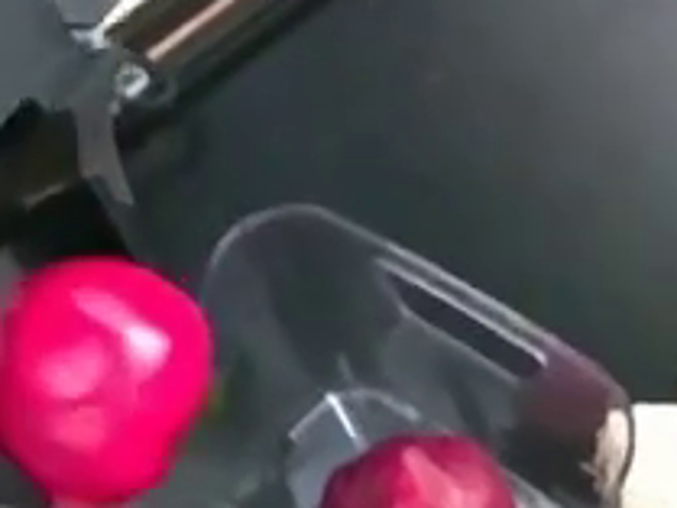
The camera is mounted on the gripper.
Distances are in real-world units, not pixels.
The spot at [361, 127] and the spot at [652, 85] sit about 5.7 inches from each other.
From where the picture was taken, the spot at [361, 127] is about 22.2 inches away.
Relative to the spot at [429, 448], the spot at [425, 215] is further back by 6.0 inches.
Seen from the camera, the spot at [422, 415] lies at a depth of 17.3 inches.
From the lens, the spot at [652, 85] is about 20.8 inches away.
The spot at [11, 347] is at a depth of 10.3 inches.
